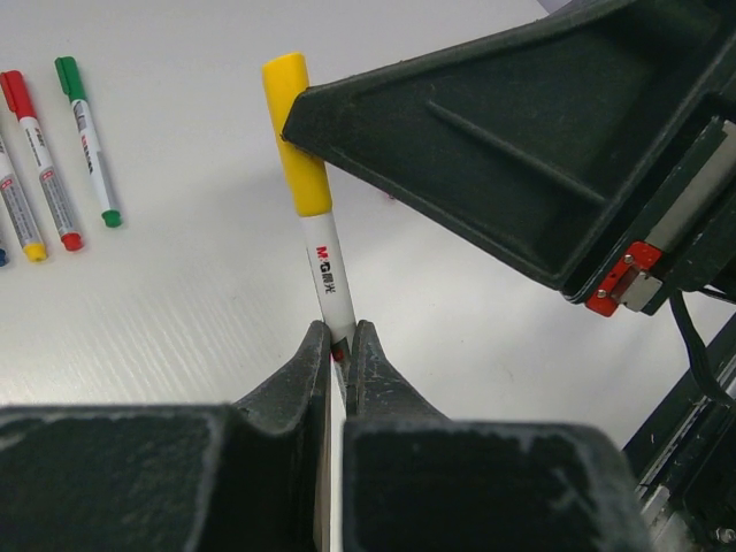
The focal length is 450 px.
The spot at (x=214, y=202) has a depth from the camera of 31.7 centimeters.
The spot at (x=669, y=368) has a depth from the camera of 38.9 centimeters.
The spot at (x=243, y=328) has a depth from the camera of 28.7 centimeters.
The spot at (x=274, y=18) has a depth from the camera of 41.3 centimeters.
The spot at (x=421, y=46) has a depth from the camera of 46.4 centimeters.
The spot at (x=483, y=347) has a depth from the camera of 33.7 centimeters.
